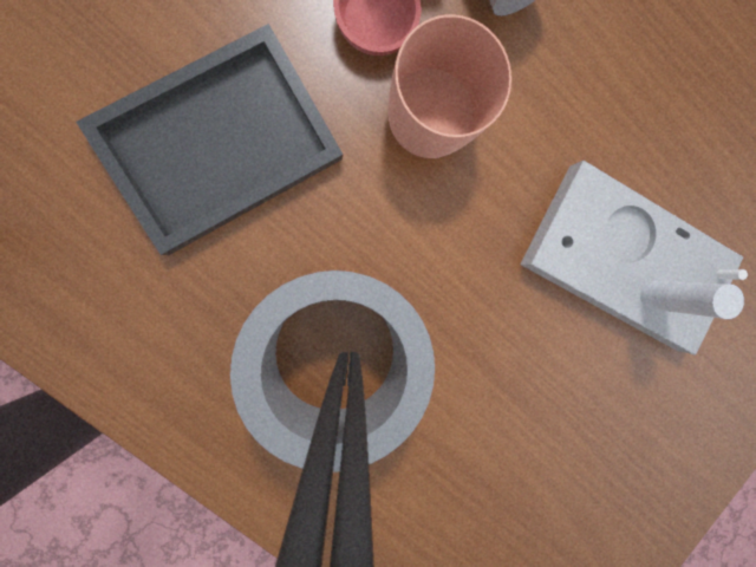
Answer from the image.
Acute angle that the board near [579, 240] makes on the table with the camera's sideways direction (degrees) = 27
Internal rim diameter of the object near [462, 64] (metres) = 0.060
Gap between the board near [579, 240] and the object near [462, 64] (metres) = 0.071
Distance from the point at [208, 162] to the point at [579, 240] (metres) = 0.239
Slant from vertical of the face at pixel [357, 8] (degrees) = 90
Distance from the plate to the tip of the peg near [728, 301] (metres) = 0.048
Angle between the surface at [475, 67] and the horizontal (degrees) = 86
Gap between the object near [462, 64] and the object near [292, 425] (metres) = 0.082
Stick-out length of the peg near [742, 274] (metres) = 0.014
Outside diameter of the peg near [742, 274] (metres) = 0.006
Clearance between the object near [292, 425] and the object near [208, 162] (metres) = 0.051
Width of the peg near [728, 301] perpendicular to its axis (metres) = 0.019
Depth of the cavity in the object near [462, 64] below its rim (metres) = 0.045
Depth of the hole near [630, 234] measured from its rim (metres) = 0.005
